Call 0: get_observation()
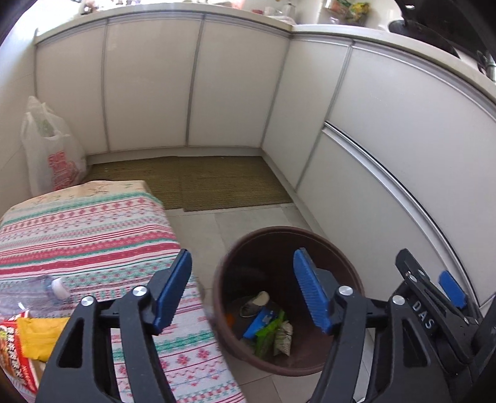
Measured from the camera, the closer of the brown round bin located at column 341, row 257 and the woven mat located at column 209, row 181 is the brown round bin.
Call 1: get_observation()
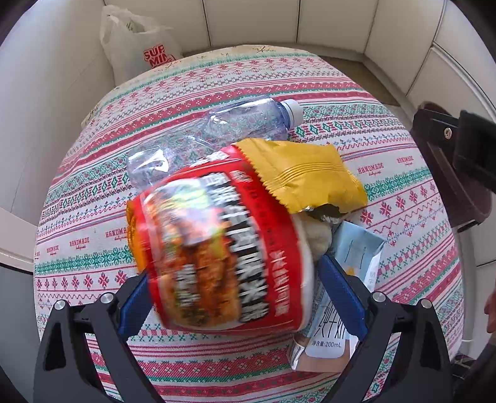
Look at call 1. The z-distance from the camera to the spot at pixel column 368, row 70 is 29 inches.
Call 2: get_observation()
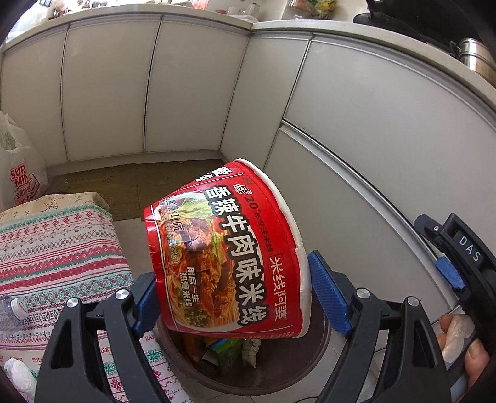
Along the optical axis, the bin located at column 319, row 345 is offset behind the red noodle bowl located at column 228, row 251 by 4 inches.
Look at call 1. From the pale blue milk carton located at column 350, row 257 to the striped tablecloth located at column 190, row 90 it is 12 inches.
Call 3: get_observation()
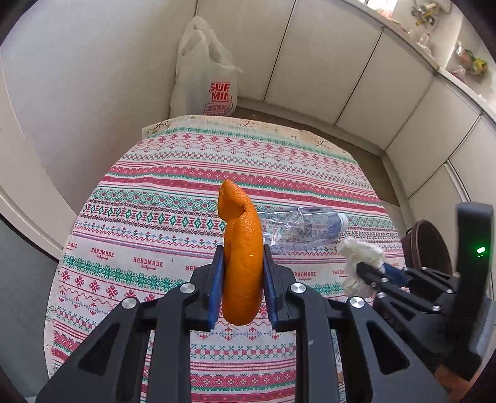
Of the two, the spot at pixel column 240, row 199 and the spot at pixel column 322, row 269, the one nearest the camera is the spot at pixel column 240, row 199.
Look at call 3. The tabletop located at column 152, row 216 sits 10 inches from the camera.
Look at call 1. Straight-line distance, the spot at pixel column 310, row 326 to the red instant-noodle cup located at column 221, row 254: 3 inches.
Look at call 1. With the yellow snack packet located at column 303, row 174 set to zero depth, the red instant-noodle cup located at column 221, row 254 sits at -1 inch.
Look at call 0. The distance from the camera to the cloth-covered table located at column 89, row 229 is 11 inches.
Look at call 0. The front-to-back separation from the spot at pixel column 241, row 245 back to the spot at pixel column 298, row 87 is 15 inches.
